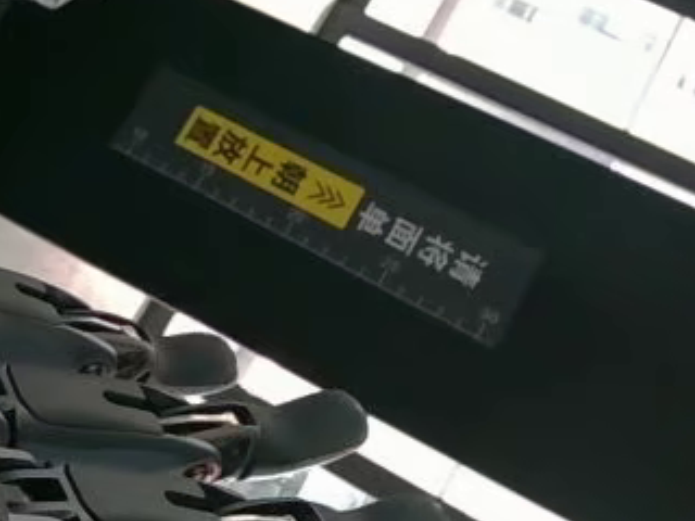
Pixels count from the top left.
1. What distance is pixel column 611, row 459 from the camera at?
About 0.402 metres
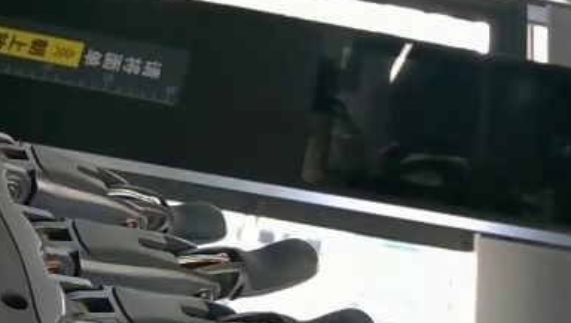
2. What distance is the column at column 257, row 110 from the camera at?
About 0.516 metres
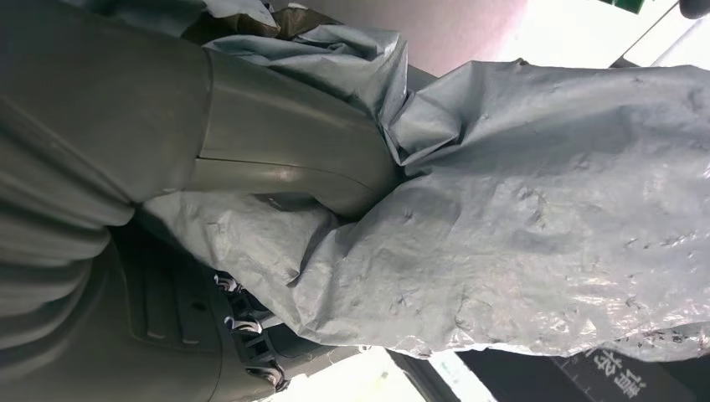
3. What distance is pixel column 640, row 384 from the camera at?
About 0.243 metres
